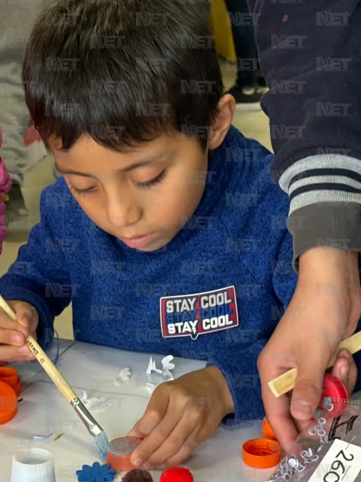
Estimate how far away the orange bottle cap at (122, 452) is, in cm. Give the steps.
Edges: (123, 436), (123, 471)
Physical span ~ 2.8 cm
Span in pixels = 471 - 436 = 35 px
Focal length ~ 1450 px
Distance = focal length * physical span / span in pixels = 1450 * 2.8 / 35 = 116.0 cm
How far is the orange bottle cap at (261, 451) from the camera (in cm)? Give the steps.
Edges: (241, 453), (281, 453)
Physical span ~ 3.1 cm
Span in pixels = 281 - 241 = 40 px
Distance = focal length * physical span / span in pixels = 1450 * 3.1 / 40 = 112.4 cm
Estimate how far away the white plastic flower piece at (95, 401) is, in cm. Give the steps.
Edges: (81, 396), (105, 404)
Physical span ~ 2.2 cm
Span in pixels = sqrt((105 - 81)**2 + (404 - 396)**2) = 25 px
Distance = focal length * physical span / span in pixels = 1450 * 2.2 / 25 = 127.6 cm
